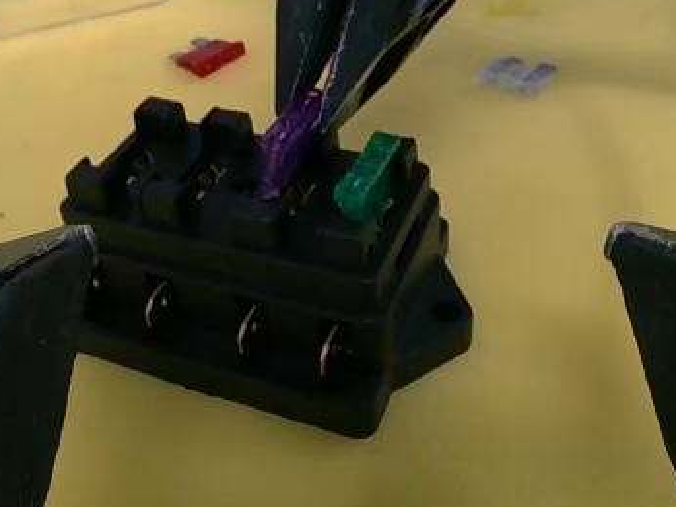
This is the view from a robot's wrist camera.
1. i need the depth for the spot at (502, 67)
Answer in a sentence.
In camera coordinates, the spot at (502, 67) has a depth of 21.9 cm.
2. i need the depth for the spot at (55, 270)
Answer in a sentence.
In camera coordinates, the spot at (55, 270) has a depth of 8.5 cm.
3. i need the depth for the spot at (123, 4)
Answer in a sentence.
In camera coordinates, the spot at (123, 4) has a depth of 26.9 cm.
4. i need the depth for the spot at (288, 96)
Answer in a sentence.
In camera coordinates, the spot at (288, 96) has a depth of 13.3 cm.
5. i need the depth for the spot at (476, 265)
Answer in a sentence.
In camera coordinates, the spot at (476, 265) has a depth of 15.6 cm.
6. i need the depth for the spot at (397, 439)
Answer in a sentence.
In camera coordinates, the spot at (397, 439) has a depth of 12.7 cm.
